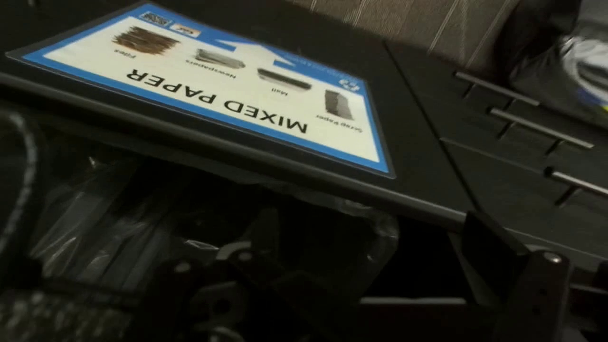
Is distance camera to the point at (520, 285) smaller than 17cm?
Yes
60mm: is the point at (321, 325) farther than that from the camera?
Yes
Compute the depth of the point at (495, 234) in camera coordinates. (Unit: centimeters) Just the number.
13.4
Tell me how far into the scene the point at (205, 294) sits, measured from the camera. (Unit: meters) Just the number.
0.106
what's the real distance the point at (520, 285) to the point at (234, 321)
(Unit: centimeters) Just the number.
8.5
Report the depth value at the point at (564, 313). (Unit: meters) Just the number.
0.084
